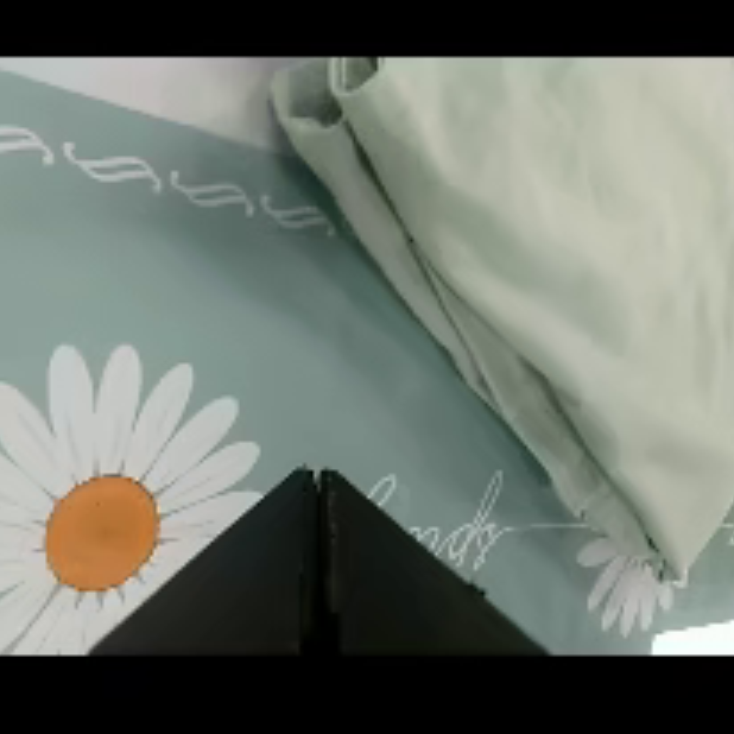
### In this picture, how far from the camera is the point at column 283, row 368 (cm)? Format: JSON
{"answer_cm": 30.1}

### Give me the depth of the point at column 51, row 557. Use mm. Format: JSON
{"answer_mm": 255}

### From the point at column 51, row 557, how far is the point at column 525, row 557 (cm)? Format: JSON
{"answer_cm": 22.3}

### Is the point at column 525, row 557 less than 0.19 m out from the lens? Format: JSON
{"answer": false}

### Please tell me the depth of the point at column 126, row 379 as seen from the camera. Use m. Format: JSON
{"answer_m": 0.264}

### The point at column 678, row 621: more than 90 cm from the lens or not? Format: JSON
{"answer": false}

